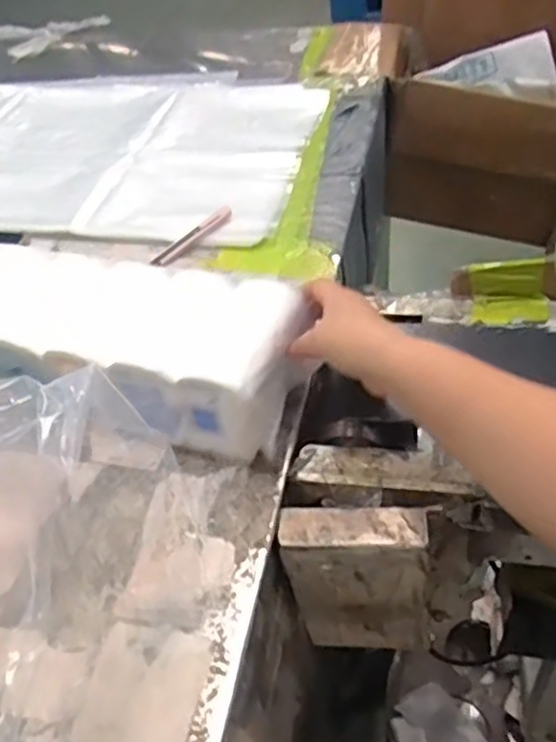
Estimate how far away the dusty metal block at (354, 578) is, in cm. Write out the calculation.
Edges: (280, 558), (429, 558)
Real size ≈ 12.6 cm
Size in pixels = 429 - 280 = 149 px
Focal length ≈ 690 px
Depth = focal length × real size / size in pixels = 690 × 12.6 / 149 = 58.3 cm
